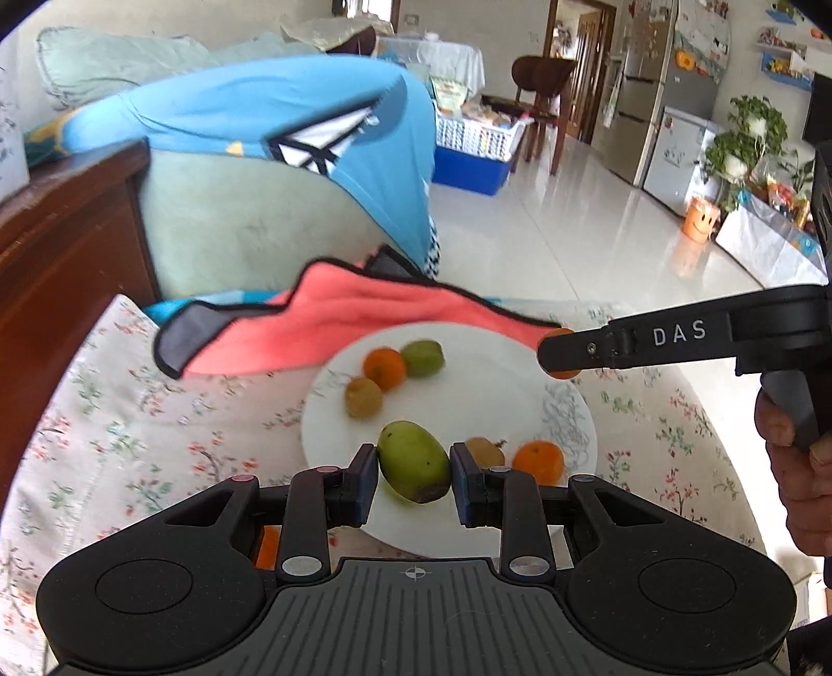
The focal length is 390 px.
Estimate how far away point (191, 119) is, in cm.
26.9
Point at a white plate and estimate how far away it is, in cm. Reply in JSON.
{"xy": [484, 375], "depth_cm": 31.0}
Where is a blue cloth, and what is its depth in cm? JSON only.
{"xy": [250, 109], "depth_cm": 27.4}
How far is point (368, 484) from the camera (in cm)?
11.7
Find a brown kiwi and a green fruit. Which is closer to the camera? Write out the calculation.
Brown kiwi: at (363, 397), depth: about 25.6 cm
Green fruit: at (423, 358), depth: about 28.9 cm
Compare the depths: 25.6 < 28.9
Answer: brown kiwi
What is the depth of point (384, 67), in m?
0.272
